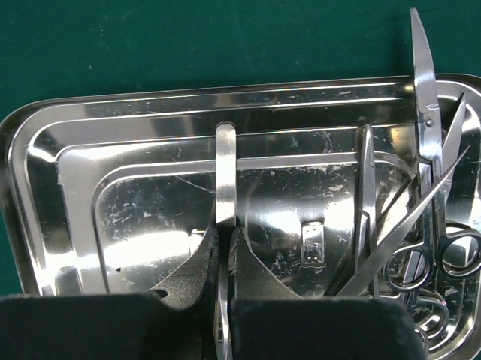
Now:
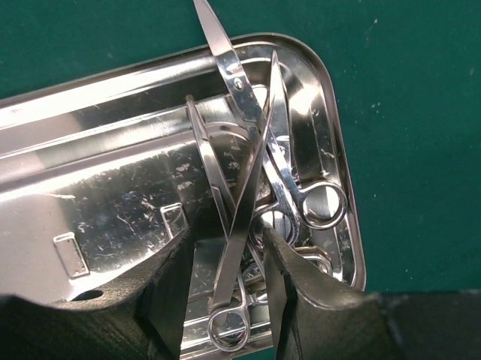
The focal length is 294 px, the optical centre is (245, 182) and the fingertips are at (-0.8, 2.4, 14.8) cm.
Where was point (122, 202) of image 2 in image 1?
[267, 209]
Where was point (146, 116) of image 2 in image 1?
[314, 130]
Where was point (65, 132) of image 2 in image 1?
[231, 129]
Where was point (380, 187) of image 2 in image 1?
out of view
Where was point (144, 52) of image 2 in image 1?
[332, 67]
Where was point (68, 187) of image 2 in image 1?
[217, 182]
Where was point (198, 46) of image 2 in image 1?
[396, 75]
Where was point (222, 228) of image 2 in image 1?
[354, 255]
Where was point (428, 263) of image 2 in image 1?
out of view
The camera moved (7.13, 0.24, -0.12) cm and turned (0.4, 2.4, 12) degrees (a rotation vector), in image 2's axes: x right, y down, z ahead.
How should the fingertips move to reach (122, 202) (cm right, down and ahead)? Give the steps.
Match in image 1: (267, 209)
Lens distortion: small
Corrected for the turn = (267, 209) rotated by (-0.4, -2.4, -12) degrees = (260, 207)
Parallax in x = 260 − 122 = 138 px
Pixels from centre = 260 − 245 = 15 px
Depth = (focal length × move right − pixels from centre × move ahead) ÷ parallax = (294 × 7.13 − 15 × (-0.12)) ÷ 138 = (2096.22 − (-1.8)) ÷ 138 = 2098.02 ÷ 138 = 15.2 cm
Right of the camera = (x − centre x) × depth ÷ focal length = (122 − 245) × 15.2 ÷ 294 = -6.4 cm
Down from the camera = (y − centre y) × depth ÷ focal length = (202 − 182) × 15.2 ÷ 294 = 1.0 cm
From the fingertips = (right, down, depth) − fingertips = (-6.4, 1.0, 15.2) − (-0.8, 2.4, 14.8) = (-5.6, -1.4, 0.4) cm
If I closed now, would that point be between the fingertips? no
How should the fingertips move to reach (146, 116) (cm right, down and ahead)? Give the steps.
Match in image 1: (314, 130)
Lens distortion: small
Corrected for the turn = (314, 130) rotated by (-0.4, -2.4, -12) degrees = (289, 121)
Parallax in x = 289 − 146 = 143 px
Pixels from centre = 289 − 245 = 44 px
Depth = (focal length × move right − pixels from centre × move ahead) ÷ parallax = (294 × 7.13 − 44 × (-0.12)) ÷ 143 = (2096.22 − (-5.28)) ÷ 143 = 2101.5 ÷ 143 = 14.7 cm
Right of the camera = (x − centre x) × depth ÷ focal length = (146 − 245) × 14.7 ÷ 294 = -5.0 cm
Down from the camera = (y − centre y) × depth ÷ focal length = (116 − 182) × 14.7 ÷ 294 = -3.3 cm
From the fingertips = (right, down, depth) − fingertips = (-5.0, -3.3, 14.7) − (-0.8, 2.4, 14.8) = (-4.2, -5.7, -0.1) cm
If I closed now, would that point be between the fingertips? no
